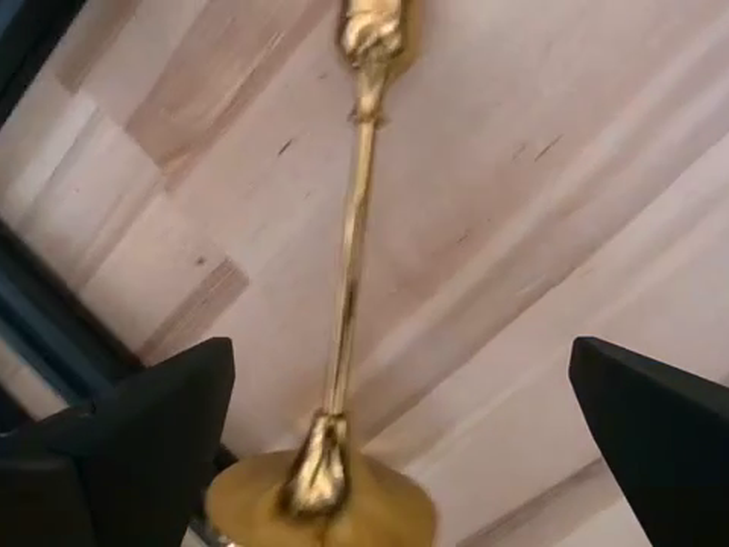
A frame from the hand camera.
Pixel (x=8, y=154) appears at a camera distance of seventeen centimetres.
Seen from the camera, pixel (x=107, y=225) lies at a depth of seventeen centimetres.
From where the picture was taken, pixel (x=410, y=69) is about fifteen centimetres away.
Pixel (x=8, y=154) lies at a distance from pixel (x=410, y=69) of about fourteen centimetres.
